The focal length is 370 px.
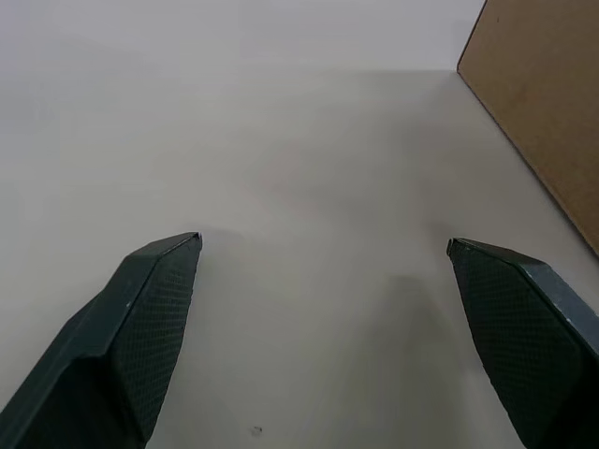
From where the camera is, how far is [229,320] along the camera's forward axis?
9.2 centimetres

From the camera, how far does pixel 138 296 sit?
0.212 ft

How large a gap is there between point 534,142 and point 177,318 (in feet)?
0.451

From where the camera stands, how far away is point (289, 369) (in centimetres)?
8.6

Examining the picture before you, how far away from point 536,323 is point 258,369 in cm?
5.8

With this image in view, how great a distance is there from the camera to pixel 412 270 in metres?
0.105

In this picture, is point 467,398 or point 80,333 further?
point 467,398

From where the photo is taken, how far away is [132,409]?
0.061 m

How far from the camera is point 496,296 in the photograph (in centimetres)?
7.7

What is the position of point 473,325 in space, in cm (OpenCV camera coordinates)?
(4.0, 2.3, 8.4)

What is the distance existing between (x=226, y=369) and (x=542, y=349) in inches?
2.49

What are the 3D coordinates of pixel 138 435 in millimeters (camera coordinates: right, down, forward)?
(-27, 36, 64)

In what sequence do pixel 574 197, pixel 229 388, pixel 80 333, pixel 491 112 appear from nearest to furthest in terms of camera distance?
pixel 80 333
pixel 229 388
pixel 574 197
pixel 491 112

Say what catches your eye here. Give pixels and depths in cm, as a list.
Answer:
- box (547, 104): 13.0 cm

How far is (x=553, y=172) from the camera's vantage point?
0.420ft

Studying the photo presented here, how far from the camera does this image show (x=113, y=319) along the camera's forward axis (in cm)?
6.0

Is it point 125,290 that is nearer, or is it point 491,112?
point 125,290
